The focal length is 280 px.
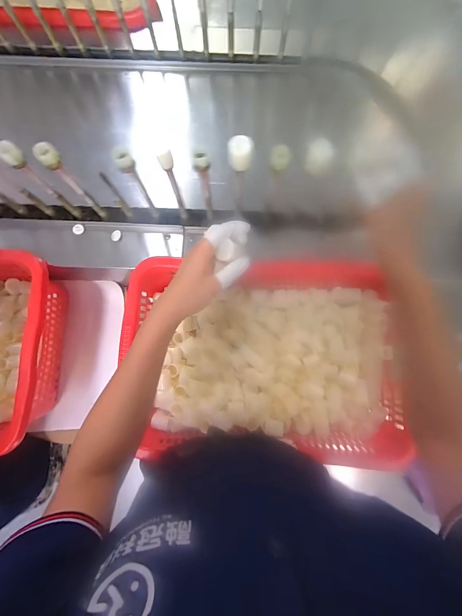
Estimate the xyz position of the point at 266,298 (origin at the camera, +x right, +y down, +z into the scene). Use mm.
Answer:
(80, -22, 645)

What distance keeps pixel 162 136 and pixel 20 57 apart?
1.061ft

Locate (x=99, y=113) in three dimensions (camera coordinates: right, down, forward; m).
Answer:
(-0.329, -0.486, 0.713)

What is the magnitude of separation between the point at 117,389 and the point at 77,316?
17.32 inches

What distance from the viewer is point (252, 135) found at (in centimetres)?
77.5

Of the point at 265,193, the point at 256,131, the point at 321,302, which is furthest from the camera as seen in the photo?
the point at 265,193

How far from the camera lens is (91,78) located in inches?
25.66

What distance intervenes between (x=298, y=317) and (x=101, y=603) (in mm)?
531

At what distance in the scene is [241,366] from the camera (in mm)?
625

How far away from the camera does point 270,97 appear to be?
714mm

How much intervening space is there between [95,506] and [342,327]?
20.11 inches

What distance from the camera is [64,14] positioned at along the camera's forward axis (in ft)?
1.731

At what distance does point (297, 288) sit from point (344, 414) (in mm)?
276

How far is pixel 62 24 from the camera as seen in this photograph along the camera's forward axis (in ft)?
1.791

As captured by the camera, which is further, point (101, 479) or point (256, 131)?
point (256, 131)

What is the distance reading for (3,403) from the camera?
0.592m

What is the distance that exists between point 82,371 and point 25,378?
20.0 cm

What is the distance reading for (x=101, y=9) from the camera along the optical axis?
1.681ft

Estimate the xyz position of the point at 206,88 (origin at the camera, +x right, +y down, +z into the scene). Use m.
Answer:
(-0.059, -0.524, 0.679)

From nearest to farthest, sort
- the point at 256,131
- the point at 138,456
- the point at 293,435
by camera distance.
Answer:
the point at 138,456
the point at 293,435
the point at 256,131

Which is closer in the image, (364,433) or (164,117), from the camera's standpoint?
(364,433)

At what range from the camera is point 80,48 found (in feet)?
1.929

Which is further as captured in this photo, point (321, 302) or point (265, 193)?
point (265, 193)
